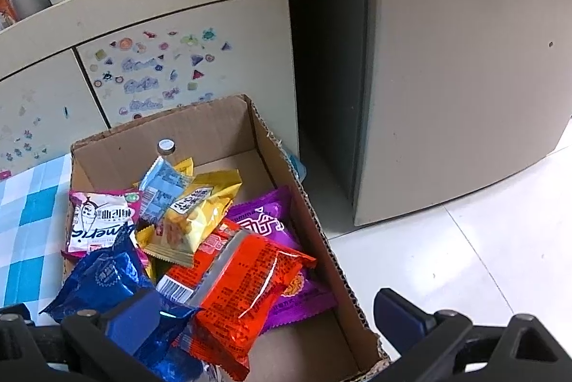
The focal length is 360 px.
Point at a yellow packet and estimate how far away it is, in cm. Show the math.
Location: (205, 199)
Endpoints: (165, 259), (222, 170)
Size in the image = √((222 − 165)² + (259 − 170)²) = 106 px
Real size ≈ 8.3 cm
Distance from the camera = focal length × real size ÷ size in the image = 360 × 8.3 ÷ 106 = 28.2 cm
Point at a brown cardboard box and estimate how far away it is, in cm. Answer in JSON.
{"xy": [334, 349], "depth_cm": 24.3}
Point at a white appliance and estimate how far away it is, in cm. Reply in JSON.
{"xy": [451, 47], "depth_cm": 37.5}
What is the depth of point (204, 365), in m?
0.235
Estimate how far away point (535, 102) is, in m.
0.505
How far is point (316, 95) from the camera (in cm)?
64.3
